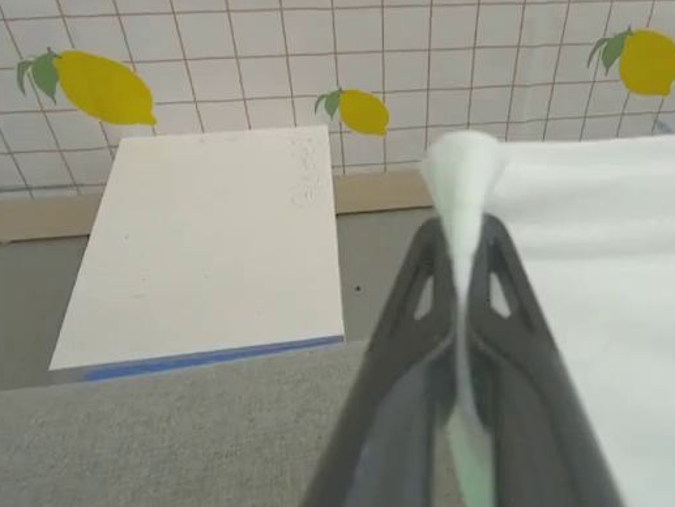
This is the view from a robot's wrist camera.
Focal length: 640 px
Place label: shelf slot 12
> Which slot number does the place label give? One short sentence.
The label says slot 12.
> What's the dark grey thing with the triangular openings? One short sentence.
It's the gripper's fingers.
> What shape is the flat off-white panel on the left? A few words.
Roughly rectangular
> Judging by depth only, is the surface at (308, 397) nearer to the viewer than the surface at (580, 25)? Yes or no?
yes
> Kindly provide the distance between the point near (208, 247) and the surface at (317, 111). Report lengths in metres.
0.207 meters
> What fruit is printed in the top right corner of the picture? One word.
Lemon
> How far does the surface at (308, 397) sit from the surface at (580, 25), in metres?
0.572 meters
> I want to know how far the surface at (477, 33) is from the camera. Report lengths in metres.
0.658 meters
